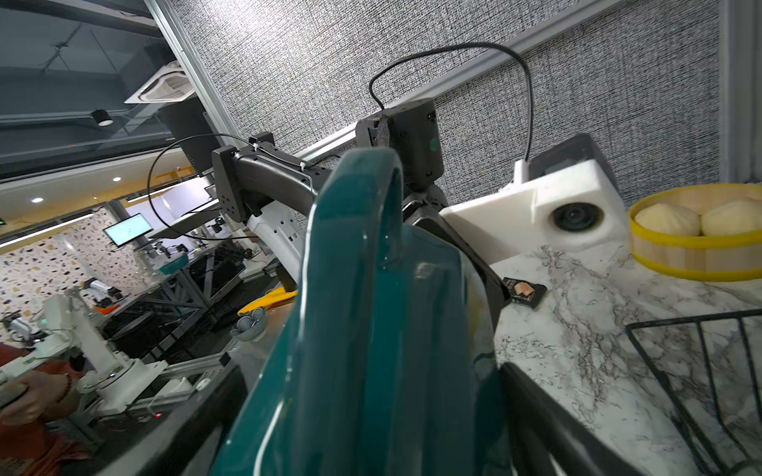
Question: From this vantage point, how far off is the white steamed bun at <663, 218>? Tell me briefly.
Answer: Maybe 42.5 cm.

